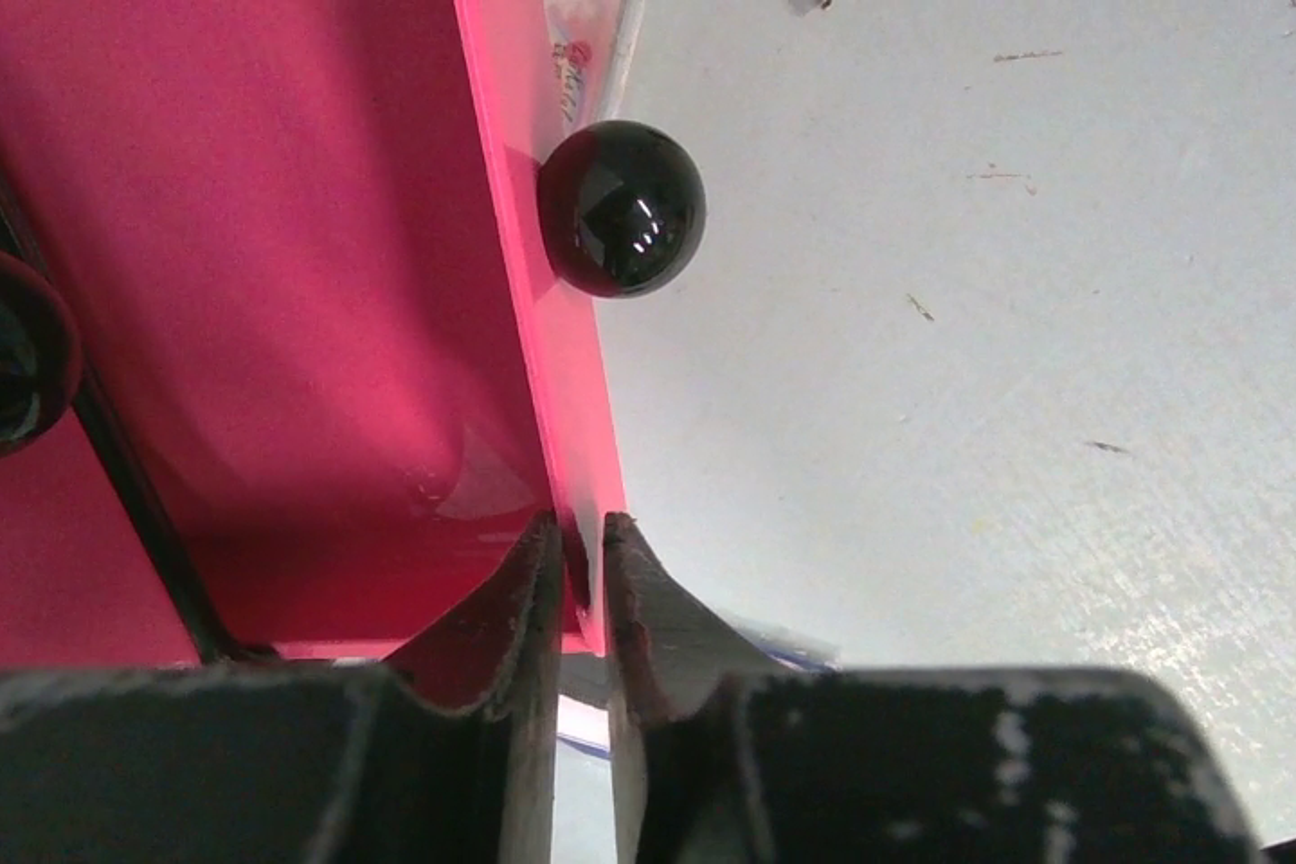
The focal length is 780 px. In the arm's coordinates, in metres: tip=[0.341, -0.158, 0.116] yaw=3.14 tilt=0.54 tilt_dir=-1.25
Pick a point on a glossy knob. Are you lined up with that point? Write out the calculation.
Glossy knob: pixel (621, 188)
Going straight down, the gripper lands at: (647, 372)
Gap right in the image ≈ 0.007 m (as if seen from straight overhead; perspective puts the point's pixel left of the landing spot)
Gap up in the image ≈ 0.062 m
Image right, in the arm's axes = (cos(yaw), sin(yaw)) = (cos(3.14), sin(3.14)) = (-1.000, 0.002)
Image up, in the arm's axes = (-sin(yaw), cos(yaw)) = (-0.002, -1.000)
Move = gap right × image right + gap up × image up = 0.007 × (-1.000, 0.002) + 0.062 × (-0.002, -1.000) = (-0.007, -0.062) m
New position = tip + move = (0.341, -0.158) + (-0.007, -0.062) = (0.334, -0.220) m
Distance to move = √((-0.007)² + (-0.062)²) = 0.062 m
Lined up (within 0.02 m)? 0.062 ≥ 0.02, so no
